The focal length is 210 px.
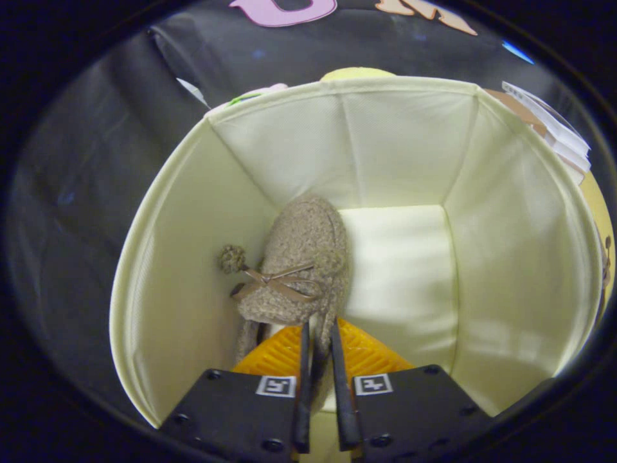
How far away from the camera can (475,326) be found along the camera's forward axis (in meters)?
0.107

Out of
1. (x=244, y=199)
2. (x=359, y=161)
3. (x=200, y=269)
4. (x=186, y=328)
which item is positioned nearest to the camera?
(x=186, y=328)

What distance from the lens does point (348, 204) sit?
0.672ft

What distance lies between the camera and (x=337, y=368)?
0.076 m

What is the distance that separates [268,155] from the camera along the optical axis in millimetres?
154

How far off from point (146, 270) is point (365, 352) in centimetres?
12.4

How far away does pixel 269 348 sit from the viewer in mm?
98

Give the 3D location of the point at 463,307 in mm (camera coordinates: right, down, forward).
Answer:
(134, 74, 135)

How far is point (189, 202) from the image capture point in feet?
0.383

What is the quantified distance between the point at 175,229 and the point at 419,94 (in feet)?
0.553

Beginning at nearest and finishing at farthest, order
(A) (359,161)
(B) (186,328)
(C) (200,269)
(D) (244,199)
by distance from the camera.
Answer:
(B) (186,328) → (C) (200,269) → (A) (359,161) → (D) (244,199)

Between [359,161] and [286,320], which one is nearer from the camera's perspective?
[286,320]

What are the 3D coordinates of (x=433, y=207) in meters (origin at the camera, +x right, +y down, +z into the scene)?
(0.125, -0.029, 0.184)

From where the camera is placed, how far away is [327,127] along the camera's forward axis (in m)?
0.125

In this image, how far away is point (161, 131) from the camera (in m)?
0.436

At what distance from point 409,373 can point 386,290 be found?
0.396 feet

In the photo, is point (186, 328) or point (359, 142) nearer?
point (186, 328)

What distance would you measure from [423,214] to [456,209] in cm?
3.7

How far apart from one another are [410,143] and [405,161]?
20 mm

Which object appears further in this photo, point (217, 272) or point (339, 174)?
point (339, 174)

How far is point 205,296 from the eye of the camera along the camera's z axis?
0.122 m

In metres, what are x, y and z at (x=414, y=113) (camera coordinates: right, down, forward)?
(0.065, -0.086, 0.100)
